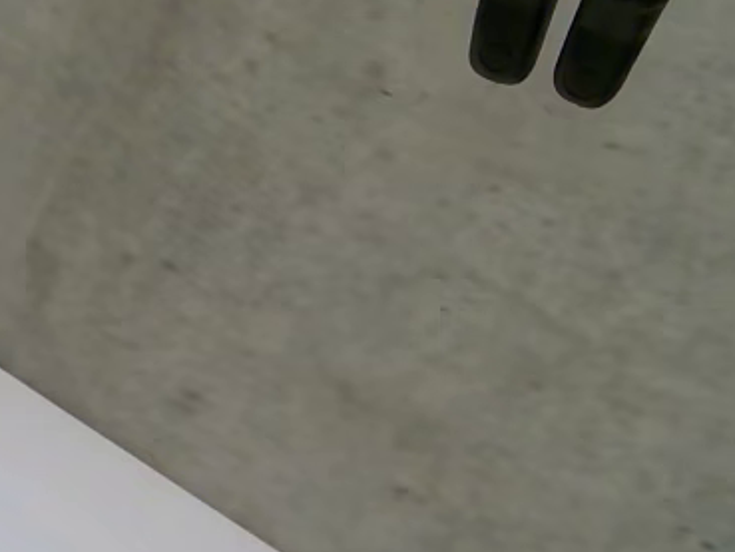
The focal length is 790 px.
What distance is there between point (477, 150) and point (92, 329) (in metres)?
0.371

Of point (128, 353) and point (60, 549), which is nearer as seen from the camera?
point (60, 549)

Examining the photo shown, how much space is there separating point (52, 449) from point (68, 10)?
379mm

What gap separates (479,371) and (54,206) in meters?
0.400

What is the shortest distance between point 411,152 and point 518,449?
0.266 m

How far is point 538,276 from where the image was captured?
0.666 metres

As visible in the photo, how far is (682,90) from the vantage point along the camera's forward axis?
2.124ft

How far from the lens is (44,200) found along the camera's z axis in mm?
679

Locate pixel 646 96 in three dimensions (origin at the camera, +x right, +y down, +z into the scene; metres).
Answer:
(0.219, -0.142, 0.649)

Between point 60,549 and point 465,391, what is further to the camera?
point 465,391

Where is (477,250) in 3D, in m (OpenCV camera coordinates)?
(0.089, -0.021, 0.667)

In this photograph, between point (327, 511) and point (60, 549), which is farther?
point (327, 511)

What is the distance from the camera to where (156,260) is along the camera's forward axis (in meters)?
0.680

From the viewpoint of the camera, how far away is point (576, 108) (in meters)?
0.651

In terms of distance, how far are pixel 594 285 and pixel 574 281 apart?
0.63 inches

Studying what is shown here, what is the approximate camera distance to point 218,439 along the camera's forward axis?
2.273 feet

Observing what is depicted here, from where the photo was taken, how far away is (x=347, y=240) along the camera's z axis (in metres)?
0.671

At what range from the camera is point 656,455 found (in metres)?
0.677

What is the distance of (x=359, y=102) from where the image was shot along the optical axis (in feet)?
2.163

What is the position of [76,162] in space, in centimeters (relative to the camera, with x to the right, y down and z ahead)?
(-25.9, -10.1, 67.5)

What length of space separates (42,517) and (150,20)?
41.5cm
